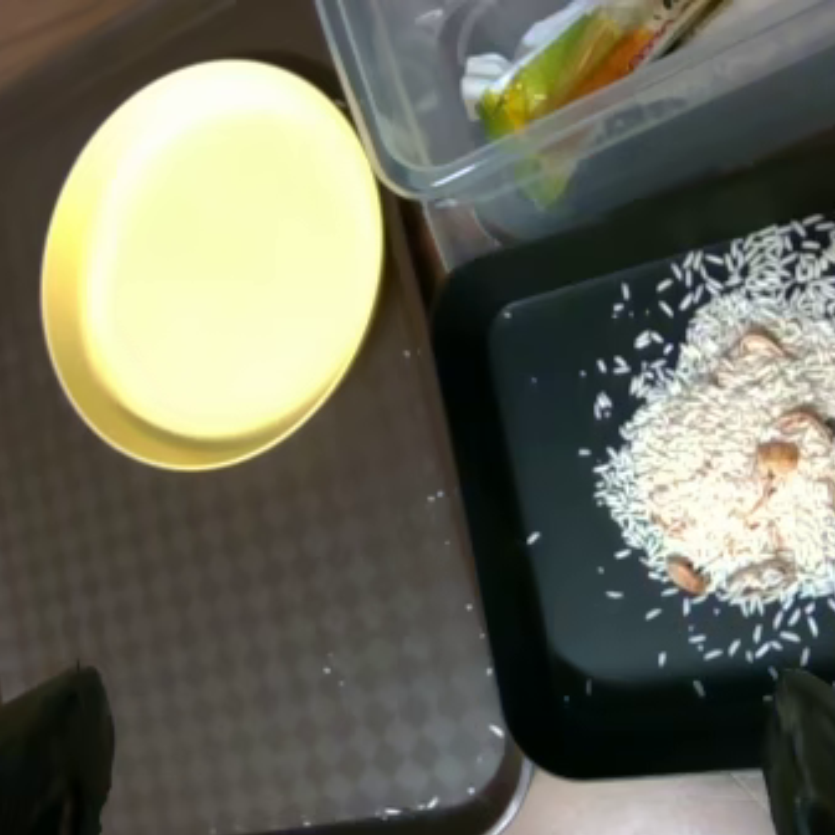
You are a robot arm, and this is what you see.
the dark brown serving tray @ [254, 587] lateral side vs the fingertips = Left.
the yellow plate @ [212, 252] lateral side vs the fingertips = Left.
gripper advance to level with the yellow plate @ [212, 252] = 0.309 metres.
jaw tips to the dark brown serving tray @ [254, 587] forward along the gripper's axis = 0.233 metres.
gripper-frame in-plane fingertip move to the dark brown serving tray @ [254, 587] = 0.080 metres to the left, then 0.140 metres down.
